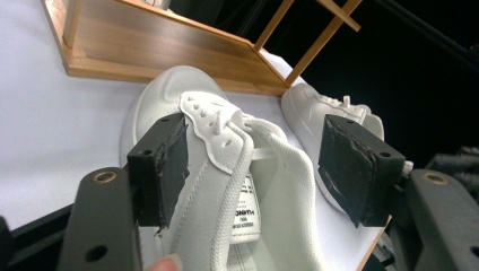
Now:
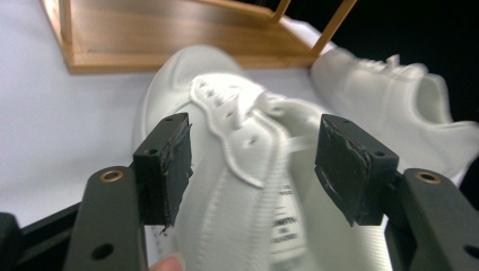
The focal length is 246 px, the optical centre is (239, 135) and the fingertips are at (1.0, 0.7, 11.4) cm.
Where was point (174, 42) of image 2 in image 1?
[164, 59]
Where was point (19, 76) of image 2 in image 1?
[21, 71]
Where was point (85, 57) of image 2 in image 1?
[83, 61]
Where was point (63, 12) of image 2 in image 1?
[70, 21]
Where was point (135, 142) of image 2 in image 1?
[123, 146]
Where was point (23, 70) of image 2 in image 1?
[25, 66]
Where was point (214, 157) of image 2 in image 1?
[198, 155]
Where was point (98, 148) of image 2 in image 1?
[89, 146]
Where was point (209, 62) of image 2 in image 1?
[196, 81]
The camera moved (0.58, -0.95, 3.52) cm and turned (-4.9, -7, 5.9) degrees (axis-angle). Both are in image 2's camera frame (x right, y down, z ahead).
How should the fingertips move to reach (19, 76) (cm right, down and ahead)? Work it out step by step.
Same point in image 1: (21, 71)
Lens distortion: small
Corrected for the turn = (21, 71) rotated by (4.9, 7, -5.9) degrees = (60, 75)
Parallax in x = 60 - 19 = 41 px
Pixels from centre = 60 - 239 = -179 px
Depth = (focal length · move right - pixels from centre · move ahead) / parallax = (246 · 0.58 - (-179) · 3.52) / 41 = (142.68 - (-630.08)) / 41 = 772.76 / 41 = 18.8 cm
Right of the camera ≈ -17.0 cm
Down from the camera ≈ -4.6 cm
From the fingertips = (right, down, depth) - fingertips = (-17.0, -4.6, 18.8) - (1.0, 0.7, 11.4) = (-18.0, -5.3, 7.4) cm
Between the fingers? no
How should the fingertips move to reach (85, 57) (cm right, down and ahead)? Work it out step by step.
Same point in image 1: (83, 61)
Lens distortion: small
Corrected for the turn = (83, 61) rotated by (4.9, 7, -5.9) degrees = (112, 58)
Parallax in x = 112 - 85 = 27 px
Pixels from centre = 112 - 239 = -127 px
Depth = (focal length · move right - pixels from centre · move ahead) / parallax = (246 · 0.58 - (-127) · 3.52) / 27 = (142.68 - (-447.04)) / 27 = 589.72 / 27 = 21.8 cm
Right of the camera ≈ -13.8 cm
Down from the camera ≈ -7.1 cm
From the fingertips = (right, down, depth) - fingertips = (-13.8, -7.1, 21.8) - (1.0, 0.7, 11.4) = (-14.8, -7.8, 10.4) cm
Between the fingers? no
